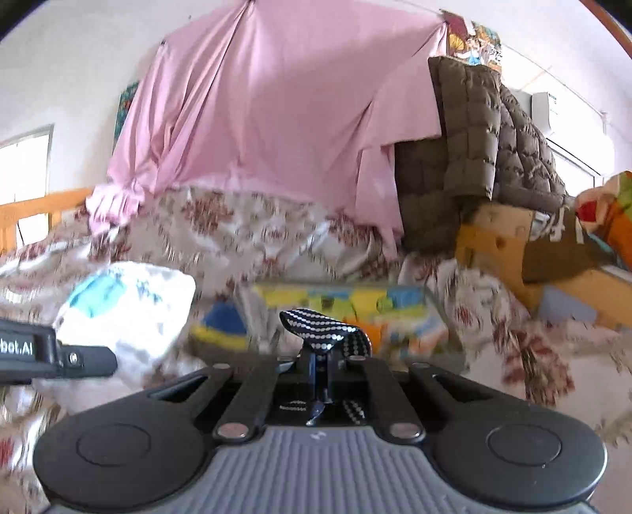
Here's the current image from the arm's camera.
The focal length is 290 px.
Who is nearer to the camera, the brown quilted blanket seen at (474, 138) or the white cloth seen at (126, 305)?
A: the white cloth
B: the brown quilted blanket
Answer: A
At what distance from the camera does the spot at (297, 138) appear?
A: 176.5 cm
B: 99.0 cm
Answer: B
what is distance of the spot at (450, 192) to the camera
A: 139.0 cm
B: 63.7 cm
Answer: B
